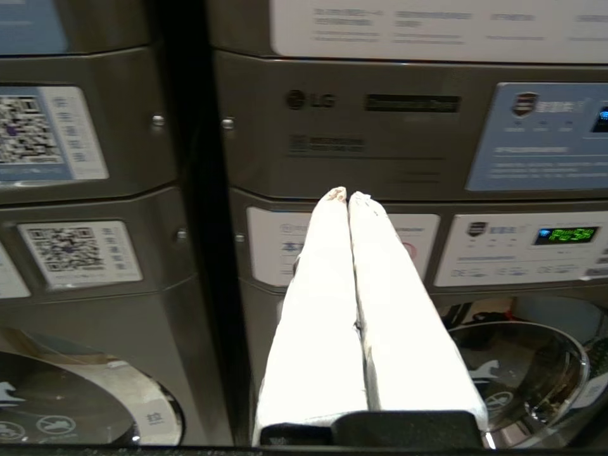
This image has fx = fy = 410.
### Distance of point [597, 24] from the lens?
Maybe 30.7 cm.

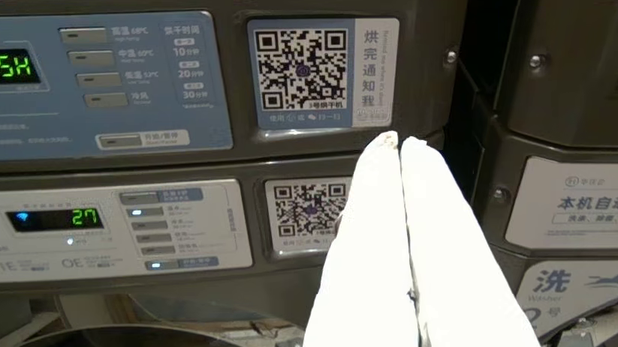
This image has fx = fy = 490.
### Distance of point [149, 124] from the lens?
Maybe 36.0 cm.

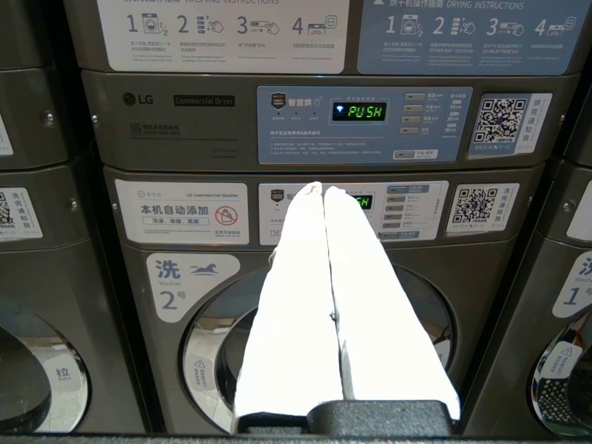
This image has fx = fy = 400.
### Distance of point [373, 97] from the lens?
Maybe 52.3 cm.

